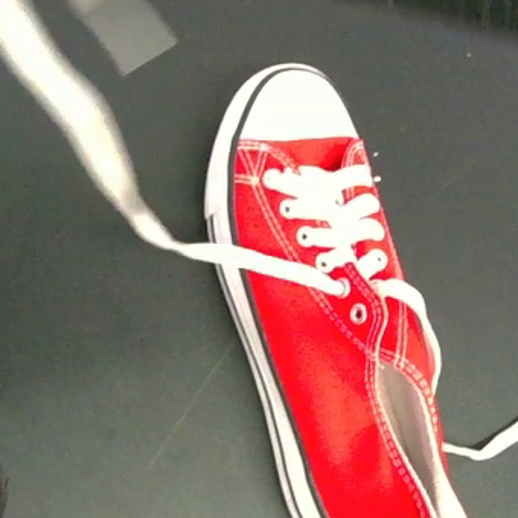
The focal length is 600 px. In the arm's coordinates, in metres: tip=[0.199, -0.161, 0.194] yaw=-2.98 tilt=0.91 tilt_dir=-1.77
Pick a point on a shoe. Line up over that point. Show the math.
Shoe: at (337, 334)
Going straight down, the gripper lands at: (95, 480)
Error right in the image ~ 0.097 m
Error up in the image ~ 0.065 m
Image right, in the arm's axes = (cos(yaw), sin(yaw)) = (cos(-2.98), sin(-2.98)) = (-0.987, -0.161)
Image up, in the arm's axes = (-sin(yaw), cos(yaw)) = (0.161, -0.987)
Move = error right * image right + error up * image up = 0.097 * (-0.987, -0.161) + 0.065 * (0.161, -0.987) = (-0.085, -0.080) m
Target = tip + move = (0.199, -0.161) + (-0.085, -0.080) = (0.114, -0.241) m
Length of the move = sqrt((-0.085)**2 + (-0.080)**2) = 0.117 m
Lined up to begin with (within 0.02 m)? 0.117 >= 0.02, so no
